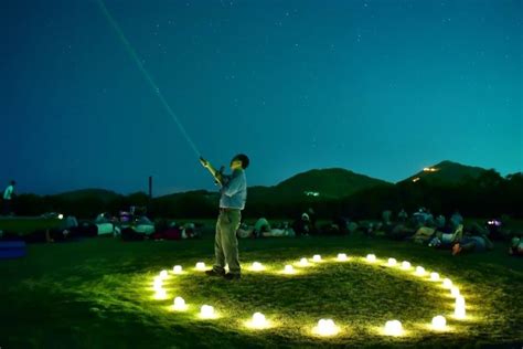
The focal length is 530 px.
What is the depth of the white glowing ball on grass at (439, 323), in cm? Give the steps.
Edges: (431, 322), (446, 322)
Actual size ≈ 18.3 cm
Size in pixels = 446 - 431 = 15 px
Distance = focal length · actual size / size in pixels = 530 · 18.3 / 15 = 646.6 cm
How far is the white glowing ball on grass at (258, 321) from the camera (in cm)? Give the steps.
Edges: (249, 323), (268, 323)
Actual size ≈ 22.0 cm
Size in pixels = 268 - 249 = 19 px
Distance = focal length · actual size / size in pixels = 530 · 22.0 / 19 = 613.7 cm
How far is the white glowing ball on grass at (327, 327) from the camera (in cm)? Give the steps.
Edges: (315, 328), (338, 328)
Actual size ≈ 27.0 cm
Size in pixels = 338 - 315 = 23 px
Distance = focal length · actual size / size in pixels = 530 · 27.0 / 23 = 622.2 cm
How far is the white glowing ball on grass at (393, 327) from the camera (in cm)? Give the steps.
Edges: (383, 327), (402, 327)
Actual size ≈ 22.2 cm
Size in pixels = 402 - 383 = 19 px
Distance = focal length · actual size / size in pixels = 530 · 22.2 / 19 = 619.3 cm
